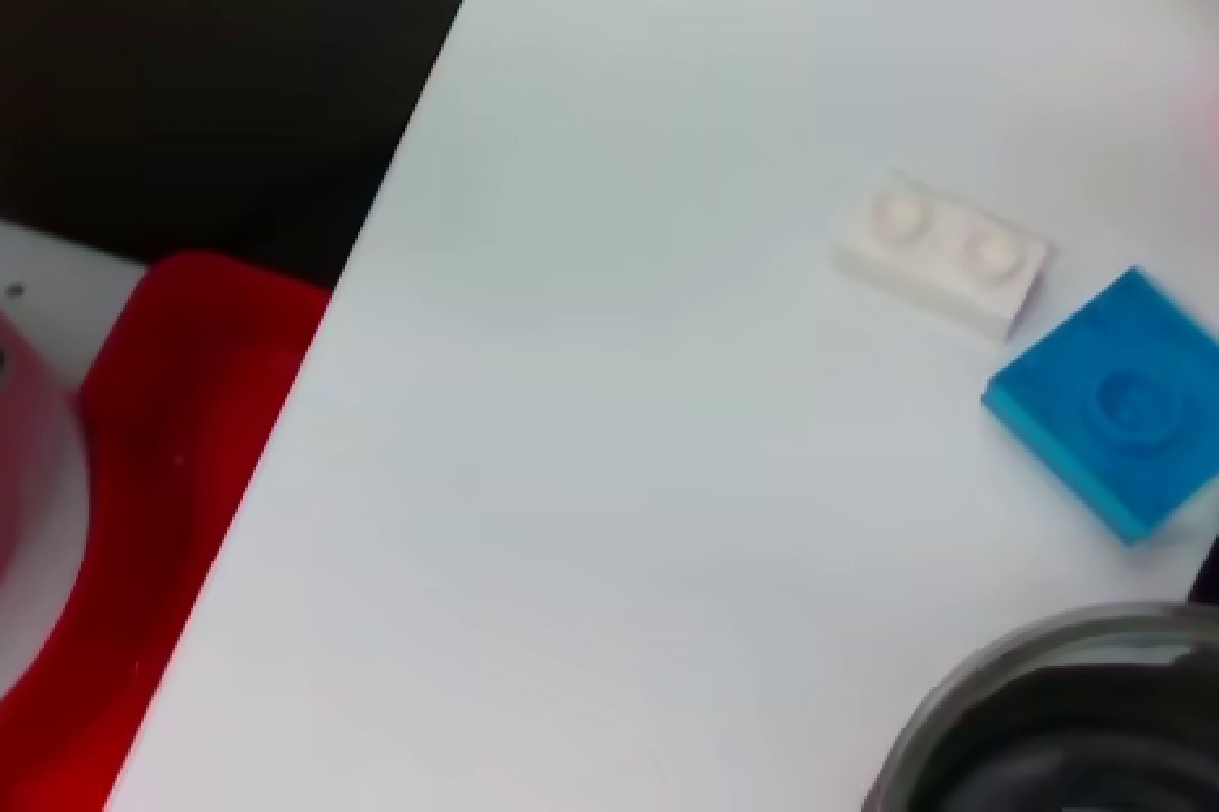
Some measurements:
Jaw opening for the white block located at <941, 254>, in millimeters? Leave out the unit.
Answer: 20
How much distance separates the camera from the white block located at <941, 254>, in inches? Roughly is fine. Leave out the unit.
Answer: 11
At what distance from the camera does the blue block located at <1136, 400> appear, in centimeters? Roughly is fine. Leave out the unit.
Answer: 25
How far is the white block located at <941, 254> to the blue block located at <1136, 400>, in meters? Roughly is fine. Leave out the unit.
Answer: 0.04
